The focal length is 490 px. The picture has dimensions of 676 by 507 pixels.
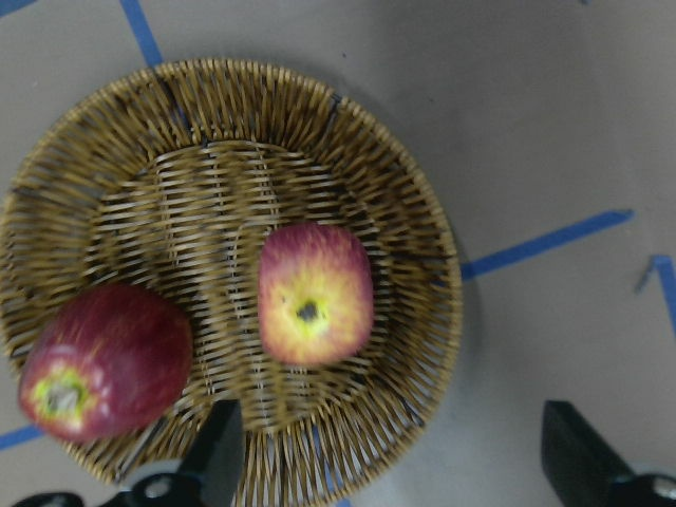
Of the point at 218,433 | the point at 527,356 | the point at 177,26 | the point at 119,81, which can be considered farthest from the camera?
the point at 527,356

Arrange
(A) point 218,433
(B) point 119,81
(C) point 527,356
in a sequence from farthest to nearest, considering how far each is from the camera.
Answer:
(C) point 527,356 → (B) point 119,81 → (A) point 218,433

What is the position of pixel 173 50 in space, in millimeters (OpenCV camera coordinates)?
(-93, -114, 272)

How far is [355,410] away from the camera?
11.59 inches

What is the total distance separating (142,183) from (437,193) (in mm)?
169

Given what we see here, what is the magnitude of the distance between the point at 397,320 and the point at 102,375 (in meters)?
0.156

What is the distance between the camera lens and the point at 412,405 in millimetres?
274

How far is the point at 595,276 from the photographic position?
292mm

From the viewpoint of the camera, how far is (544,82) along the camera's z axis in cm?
27.5

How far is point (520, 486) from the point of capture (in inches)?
12.31

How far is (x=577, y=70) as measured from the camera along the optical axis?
27.4 cm

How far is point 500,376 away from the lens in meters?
0.302

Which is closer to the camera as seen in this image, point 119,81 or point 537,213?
point 119,81

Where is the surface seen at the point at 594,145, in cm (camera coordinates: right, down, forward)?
(14.5, -6.3, 28.0)

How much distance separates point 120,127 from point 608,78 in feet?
0.878

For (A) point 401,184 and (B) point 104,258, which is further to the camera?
(B) point 104,258

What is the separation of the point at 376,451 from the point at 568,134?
0.211 meters

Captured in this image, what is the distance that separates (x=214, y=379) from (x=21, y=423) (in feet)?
0.420

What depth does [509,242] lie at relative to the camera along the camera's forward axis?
28.9cm

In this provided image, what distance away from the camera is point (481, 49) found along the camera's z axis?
27.3 centimetres

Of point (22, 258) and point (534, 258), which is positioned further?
point (534, 258)

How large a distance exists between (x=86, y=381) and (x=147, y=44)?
182 millimetres

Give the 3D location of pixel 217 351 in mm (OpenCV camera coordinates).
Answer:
(-75, 58, 295)
